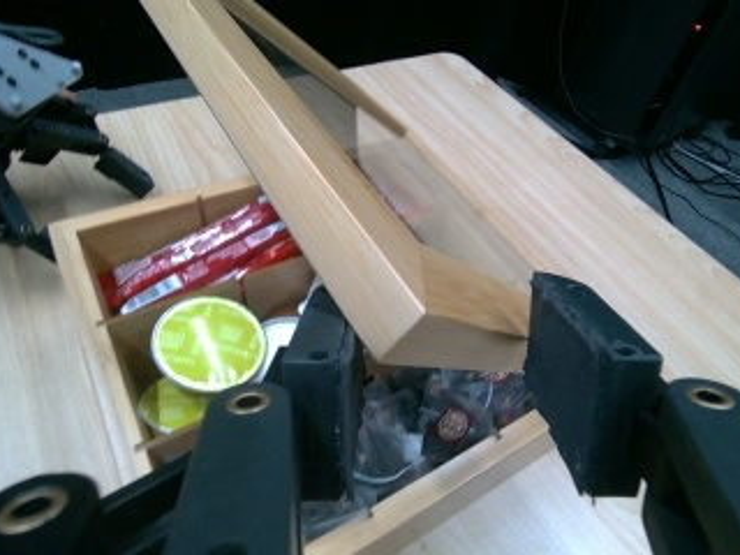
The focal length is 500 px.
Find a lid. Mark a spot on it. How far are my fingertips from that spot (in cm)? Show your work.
Where the fingertips would meet: pixel (443, 306), depth: about 11.2 cm
Lid: pixel (209, 338), depth: about 24.6 cm
Ahead = object depth - fingertip depth = 24.6 - 11.2 = 13.4 cm
Right of the fingertips: about -10.4 cm
Down from the fingertips: about 2.4 cm
Straight-line distance = sqrt(ahead^2 + right^2 + down^2) = sqrt(13.4^2 + (-10.4)^2 + 2.4^2) = 17.1 cm
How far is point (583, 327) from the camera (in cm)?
7.9
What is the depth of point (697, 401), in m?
0.07
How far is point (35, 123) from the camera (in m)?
0.32
